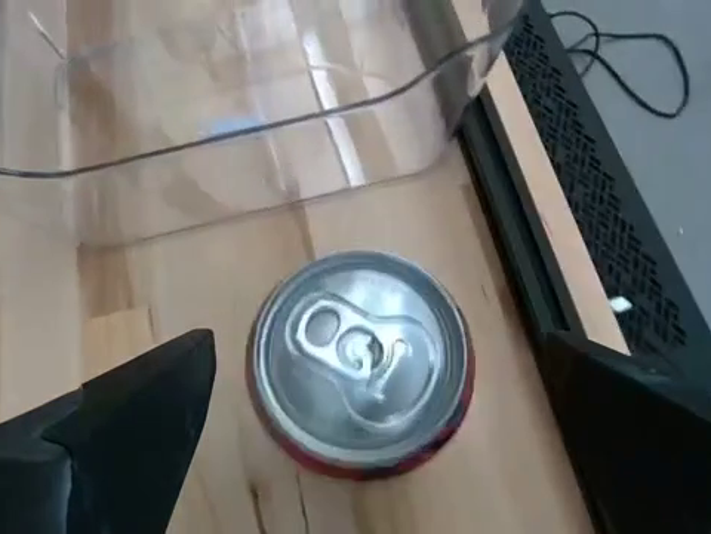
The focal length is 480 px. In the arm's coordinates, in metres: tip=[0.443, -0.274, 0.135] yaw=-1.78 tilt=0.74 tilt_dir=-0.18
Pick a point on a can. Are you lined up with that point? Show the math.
Can: pixel (362, 365)
Spot straight below the gripper: (377, 362)
Error right in the image ≈ -0.004 m
Error up in the image ≈ -0.001 m
Image right, in the arm's axes = (cos(yaw), sin(yaw)) = (cos(-1.78), sin(-1.78)) = (-0.208, -0.978)
Image up, in the arm's axes = (-sin(yaw), cos(yaw)) = (0.978, -0.208)
Move = error right × image right + error up × image up = -0.004 × (-0.208, -0.978) + (-0.001) × (0.978, -0.208) = (0.000, 0.004) m
Goal = tip + move = (0.443, -0.274) + (0.000, 0.004) = (0.443, -0.270) m
Length of the move = √(0.000² + 0.004²) = 0.004 m
Lined up (within 0.02 m)? 0.004 < 0.02, so yes
